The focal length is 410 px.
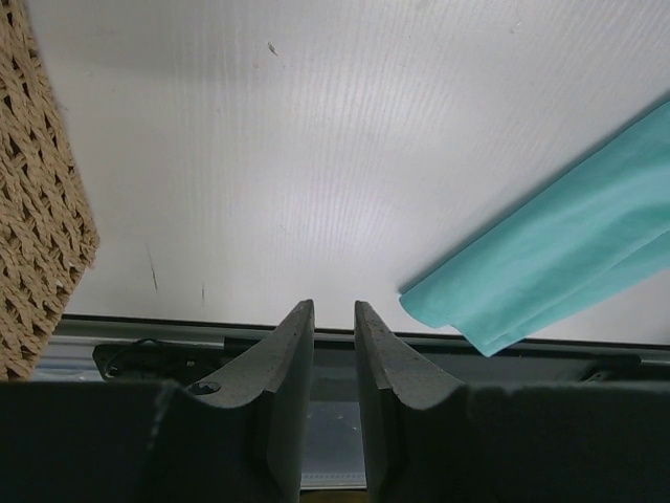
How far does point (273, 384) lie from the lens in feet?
0.24

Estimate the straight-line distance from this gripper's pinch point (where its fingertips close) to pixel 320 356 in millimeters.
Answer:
332

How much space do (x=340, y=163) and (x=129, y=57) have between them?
13.8cm

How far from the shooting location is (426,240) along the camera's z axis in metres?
0.34

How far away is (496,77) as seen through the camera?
24.1 centimetres

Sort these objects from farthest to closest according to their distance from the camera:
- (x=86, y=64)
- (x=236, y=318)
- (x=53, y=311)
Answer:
(x=236, y=318)
(x=53, y=311)
(x=86, y=64)

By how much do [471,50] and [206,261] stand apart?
0.25 meters

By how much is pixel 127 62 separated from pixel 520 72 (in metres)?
0.22

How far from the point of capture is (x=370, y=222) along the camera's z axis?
0.32m

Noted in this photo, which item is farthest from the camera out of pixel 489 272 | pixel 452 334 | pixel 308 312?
pixel 452 334

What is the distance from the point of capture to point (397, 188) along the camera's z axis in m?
0.30

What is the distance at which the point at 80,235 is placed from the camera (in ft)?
0.94

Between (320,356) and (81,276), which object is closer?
(81,276)

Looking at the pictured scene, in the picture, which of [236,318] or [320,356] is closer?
[236,318]

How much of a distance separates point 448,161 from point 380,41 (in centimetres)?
9.6

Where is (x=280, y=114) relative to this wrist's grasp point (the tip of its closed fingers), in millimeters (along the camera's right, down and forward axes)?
(-33, -105, 103)

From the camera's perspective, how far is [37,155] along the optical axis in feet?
0.73

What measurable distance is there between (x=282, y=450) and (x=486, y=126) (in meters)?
0.25

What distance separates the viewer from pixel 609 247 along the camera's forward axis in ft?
1.12

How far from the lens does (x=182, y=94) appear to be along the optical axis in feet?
0.79

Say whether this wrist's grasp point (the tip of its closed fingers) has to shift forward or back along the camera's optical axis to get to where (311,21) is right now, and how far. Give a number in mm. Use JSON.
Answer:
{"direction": "forward", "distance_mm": 64}

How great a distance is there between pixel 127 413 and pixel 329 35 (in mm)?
229

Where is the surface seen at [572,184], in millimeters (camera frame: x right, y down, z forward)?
(171, -53, 296)

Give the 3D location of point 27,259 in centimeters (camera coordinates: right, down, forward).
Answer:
(-17.5, 0.1, 23.0)

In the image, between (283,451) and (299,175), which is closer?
(283,451)

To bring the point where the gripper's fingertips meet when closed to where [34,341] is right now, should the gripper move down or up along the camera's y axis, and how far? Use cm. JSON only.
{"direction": "down", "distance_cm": 3.3}

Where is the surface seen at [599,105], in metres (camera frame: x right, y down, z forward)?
(0.167, -0.097, 0.259)
